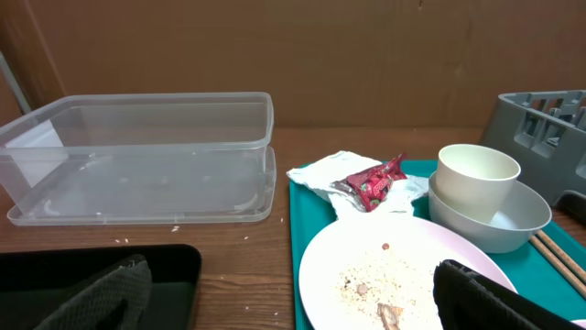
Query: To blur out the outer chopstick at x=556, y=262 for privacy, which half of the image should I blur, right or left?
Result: Right
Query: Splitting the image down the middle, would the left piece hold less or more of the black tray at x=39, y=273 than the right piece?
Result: More
